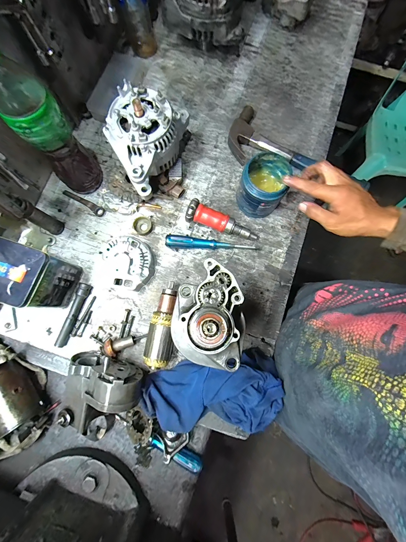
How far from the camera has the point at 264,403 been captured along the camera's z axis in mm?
397

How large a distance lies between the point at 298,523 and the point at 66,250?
1.621 m

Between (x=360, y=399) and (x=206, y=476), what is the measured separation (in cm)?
122.1

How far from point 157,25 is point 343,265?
1.383 metres

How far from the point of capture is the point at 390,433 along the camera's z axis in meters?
0.208

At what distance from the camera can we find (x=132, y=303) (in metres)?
0.484

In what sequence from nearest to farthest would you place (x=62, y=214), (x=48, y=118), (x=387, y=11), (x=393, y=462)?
(x=393, y=462), (x=48, y=118), (x=62, y=214), (x=387, y=11)

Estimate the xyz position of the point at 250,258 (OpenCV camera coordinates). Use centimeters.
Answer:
(10.3, -2.6, 50.6)

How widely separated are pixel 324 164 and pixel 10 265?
0.525m

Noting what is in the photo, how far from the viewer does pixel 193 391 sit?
42.0 centimetres

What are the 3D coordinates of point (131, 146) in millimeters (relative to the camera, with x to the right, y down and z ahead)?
(-125, -217, 411)

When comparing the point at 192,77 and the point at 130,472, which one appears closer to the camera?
the point at 130,472

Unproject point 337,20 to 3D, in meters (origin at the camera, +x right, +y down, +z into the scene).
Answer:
(0.362, -0.676, 0.637)

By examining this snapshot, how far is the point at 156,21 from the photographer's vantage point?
0.619 metres

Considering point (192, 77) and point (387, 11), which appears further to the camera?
point (387, 11)

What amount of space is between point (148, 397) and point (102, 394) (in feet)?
0.278

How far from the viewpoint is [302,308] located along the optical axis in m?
0.481

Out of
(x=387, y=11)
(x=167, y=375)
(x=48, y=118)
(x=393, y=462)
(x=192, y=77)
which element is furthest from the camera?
(x=387, y=11)

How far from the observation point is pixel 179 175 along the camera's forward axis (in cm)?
51.2

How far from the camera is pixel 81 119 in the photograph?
557 mm

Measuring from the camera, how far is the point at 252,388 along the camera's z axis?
0.395 meters

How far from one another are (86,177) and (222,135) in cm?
32.4

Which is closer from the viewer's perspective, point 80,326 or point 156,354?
point 156,354
